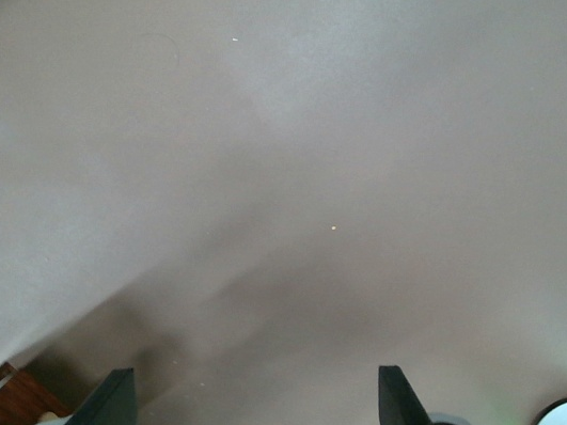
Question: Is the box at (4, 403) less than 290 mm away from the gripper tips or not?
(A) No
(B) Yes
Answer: A

